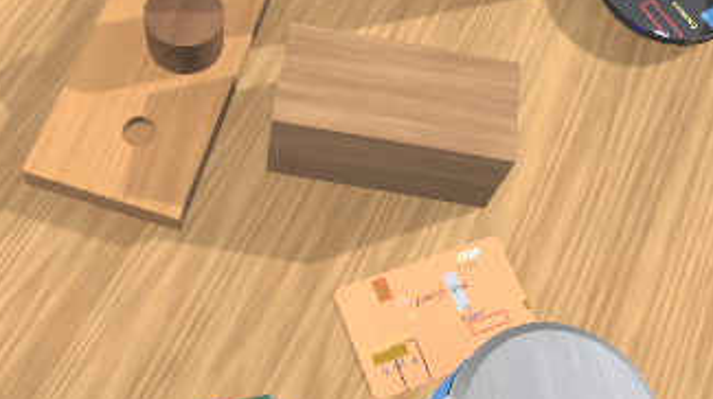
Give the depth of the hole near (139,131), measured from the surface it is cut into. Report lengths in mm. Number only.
7

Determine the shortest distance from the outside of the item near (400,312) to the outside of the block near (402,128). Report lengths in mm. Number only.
15

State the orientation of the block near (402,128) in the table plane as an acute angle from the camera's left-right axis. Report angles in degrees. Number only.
7

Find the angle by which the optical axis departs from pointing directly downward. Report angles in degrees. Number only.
25

